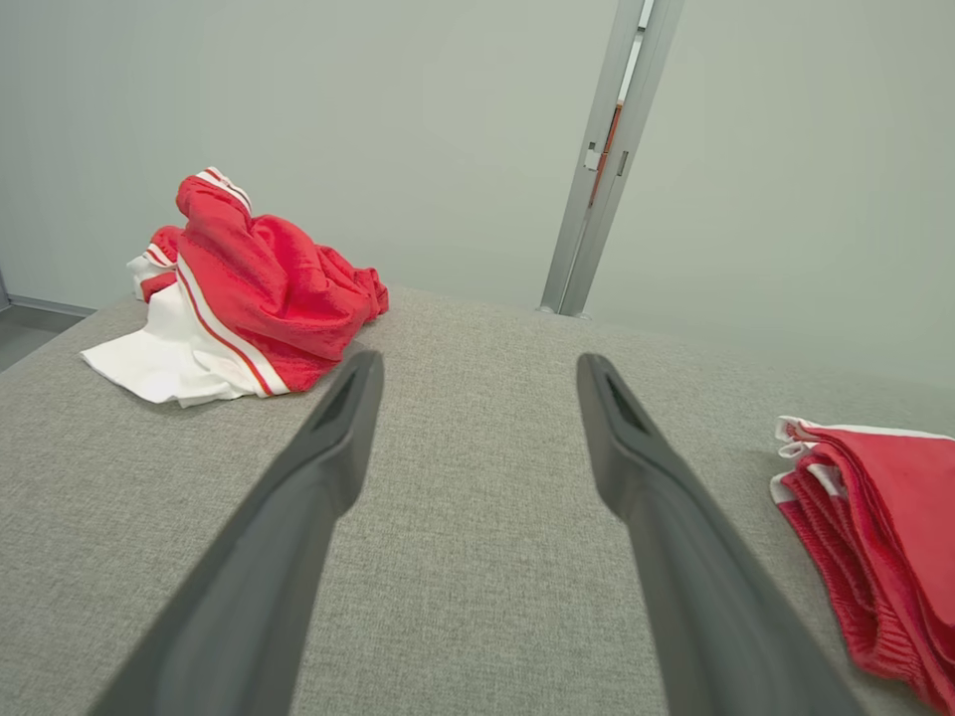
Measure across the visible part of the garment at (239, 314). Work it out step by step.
True size: about 14.4 cm
Edge pixels: (182, 405), (295, 227)
Size in pixels = sqrt((295 - 182)^2 + (405 - 227)^2) = 211 px
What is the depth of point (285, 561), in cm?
6.6
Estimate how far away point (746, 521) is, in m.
0.271
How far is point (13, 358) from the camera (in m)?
0.819
